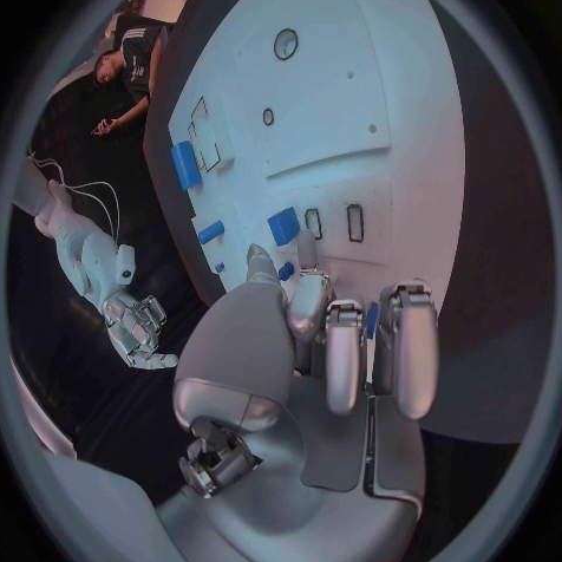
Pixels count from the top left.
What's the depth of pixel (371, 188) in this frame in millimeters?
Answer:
93mm
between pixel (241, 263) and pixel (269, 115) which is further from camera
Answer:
Pixel (241, 263)
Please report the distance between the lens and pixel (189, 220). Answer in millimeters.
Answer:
321mm
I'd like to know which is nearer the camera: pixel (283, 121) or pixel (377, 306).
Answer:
Pixel (283, 121)
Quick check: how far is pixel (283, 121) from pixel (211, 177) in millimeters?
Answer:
140mm
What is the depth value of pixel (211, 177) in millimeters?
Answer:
199mm
